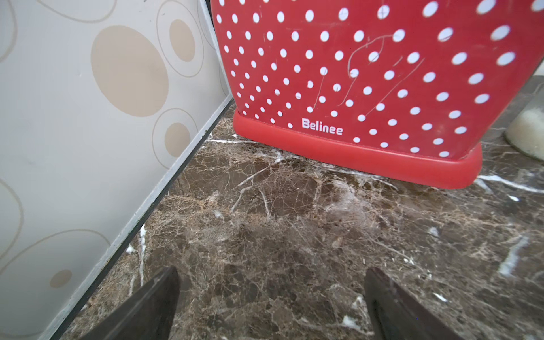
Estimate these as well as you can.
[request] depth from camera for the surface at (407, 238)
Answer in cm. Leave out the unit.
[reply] 16.8
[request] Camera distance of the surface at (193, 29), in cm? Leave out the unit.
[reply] 34.5
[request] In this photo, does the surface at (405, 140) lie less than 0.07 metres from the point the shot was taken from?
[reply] no
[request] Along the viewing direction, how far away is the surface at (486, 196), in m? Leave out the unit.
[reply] 0.180
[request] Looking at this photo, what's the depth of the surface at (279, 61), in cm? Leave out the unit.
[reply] 17.4
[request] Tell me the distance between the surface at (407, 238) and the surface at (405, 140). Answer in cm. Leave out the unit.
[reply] 8.1
